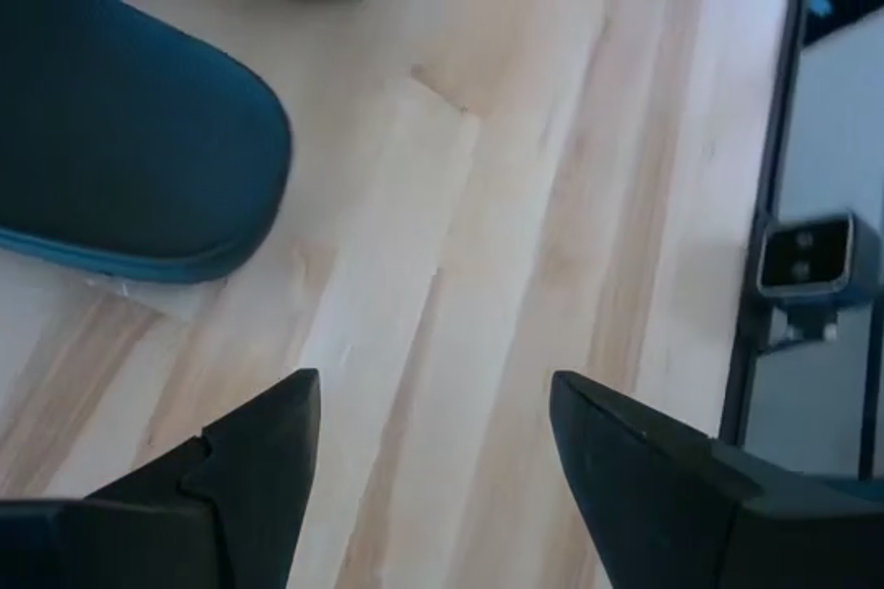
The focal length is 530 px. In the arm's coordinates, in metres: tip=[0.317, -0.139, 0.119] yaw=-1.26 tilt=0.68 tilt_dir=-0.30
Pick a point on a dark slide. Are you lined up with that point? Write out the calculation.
Dark slide: pixel (74, 138)
Going straight down, the gripper lands at: (300, 398)
Error right in the image ≈ -0.082 m
Error up in the image ≈ 0.080 m
Image right, in the arm's axes = (cos(yaw), sin(yaw)) = (cos(-1.26), sin(-1.26)) = (0.306, -0.952)
Image up, in the arm's axes = (-sin(yaw), cos(yaw)) = (0.952, 0.306)
Move = error right * image right + error up * image up = -0.082 * (0.306, -0.952) + 0.080 * (0.952, 0.306) = (0.051, 0.103) m
Target = tip + move = (0.317, -0.139) + (0.051, 0.103) = (0.368, -0.036) m
Distance to move = sqrt(0.051^2 + 0.103^2) = 0.115 m
Lined up (within 0.02 m)? 0.115 >= 0.02, so no
